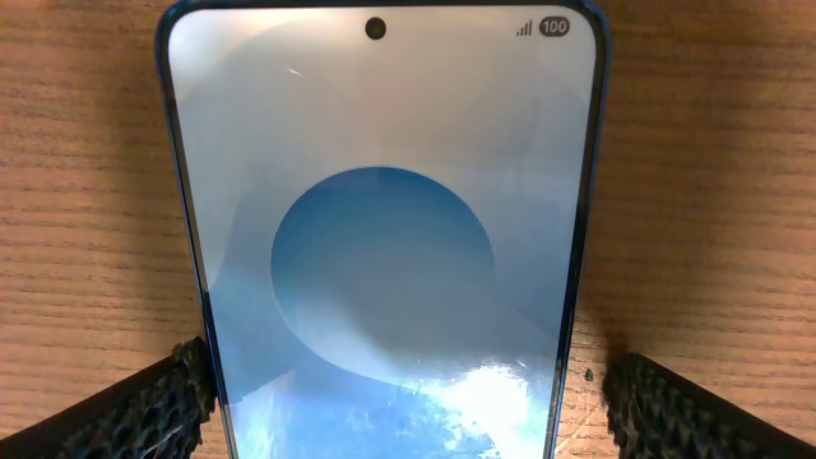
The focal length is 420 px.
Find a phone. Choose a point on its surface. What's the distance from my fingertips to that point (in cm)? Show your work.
Where the fingertips would meet: pixel (407, 376), depth ≈ 9.5 cm
Phone: pixel (384, 121), depth ≈ 7.1 cm
Ahead = object depth − fingertip depth = 7.1 − 9.5 = -2.4 cm
Right of the fingertips ≈ -0.4 cm
Down from the fingertips ≈ -5.2 cm
Straight-line distance = √(ahead² + right² + down²) = √((-2.4)² + (-0.4)² + (-5.2)²) = 5.7 cm
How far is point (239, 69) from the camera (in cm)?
6.9
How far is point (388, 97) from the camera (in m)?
0.070
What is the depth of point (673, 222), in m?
0.084
